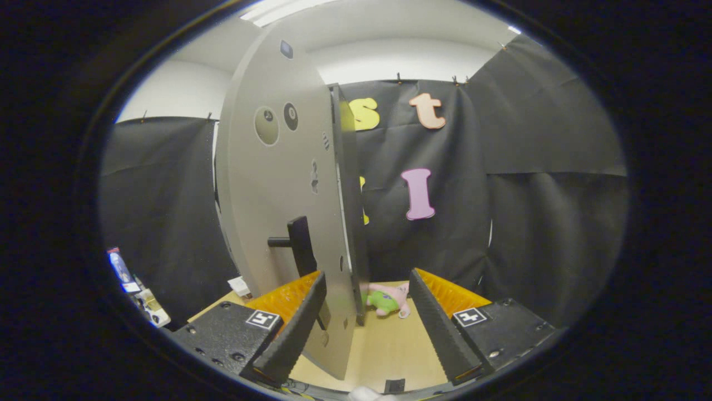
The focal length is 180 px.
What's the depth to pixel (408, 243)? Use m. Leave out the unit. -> 0.938
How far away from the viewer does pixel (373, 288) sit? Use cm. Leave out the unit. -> 64.8
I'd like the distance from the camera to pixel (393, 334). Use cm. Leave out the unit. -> 46.7
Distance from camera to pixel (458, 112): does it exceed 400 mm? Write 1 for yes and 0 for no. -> 1
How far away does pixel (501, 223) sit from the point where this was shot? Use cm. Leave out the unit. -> 73.6
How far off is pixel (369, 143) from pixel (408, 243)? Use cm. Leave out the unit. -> 66.2
